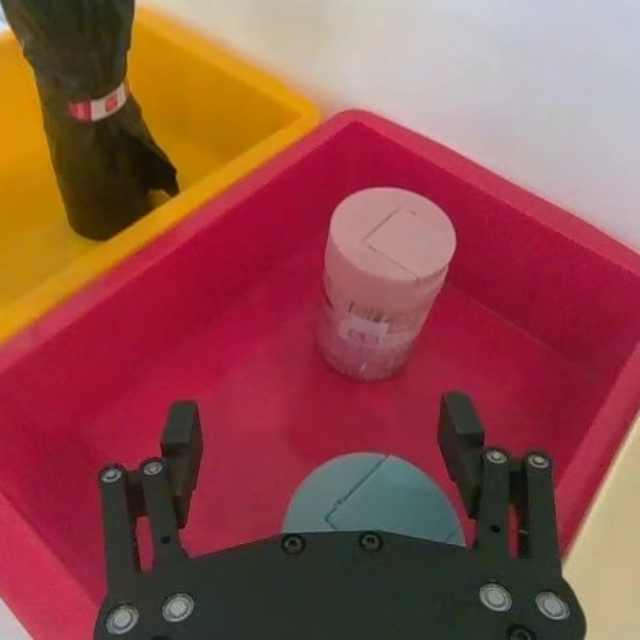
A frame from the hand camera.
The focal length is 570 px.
- real length of the pink jar (inches): 3
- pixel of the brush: No brush in view
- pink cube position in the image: Not found
- can see the red bin: Y
